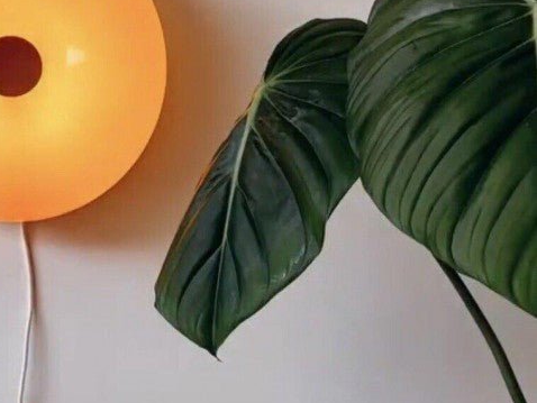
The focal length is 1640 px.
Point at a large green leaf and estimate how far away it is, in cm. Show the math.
Location: (265, 190)
Edge pixels: (193, 340), (348, 19)
Span in the image = √((348 - 193)² + (340 - 19)²) = 356 px
Real span ≈ 28.1 cm
Depth = focal length × real span / span in the image = 1640 × 28.1 / 356 = 129.4 cm
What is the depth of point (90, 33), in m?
1.484
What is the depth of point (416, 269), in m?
1.562
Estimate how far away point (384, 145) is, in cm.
112.3
